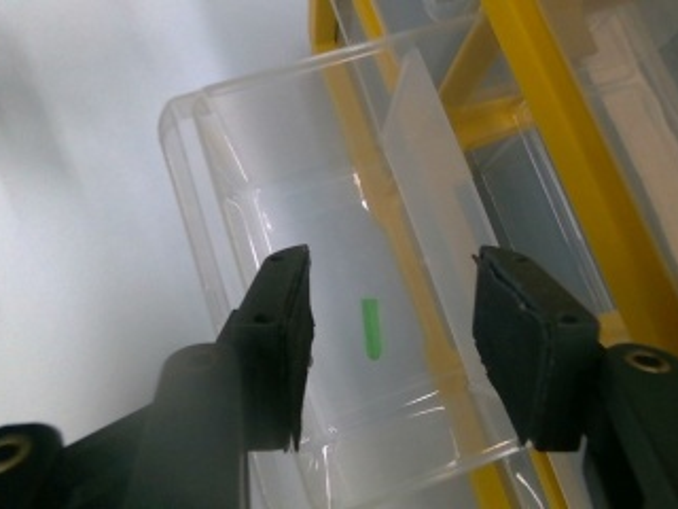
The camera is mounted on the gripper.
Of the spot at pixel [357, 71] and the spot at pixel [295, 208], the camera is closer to the spot at pixel [357, 71].
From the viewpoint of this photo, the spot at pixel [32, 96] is 328 millimeters away.
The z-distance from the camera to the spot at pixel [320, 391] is 305 millimeters.
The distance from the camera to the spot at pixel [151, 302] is 308 millimeters.
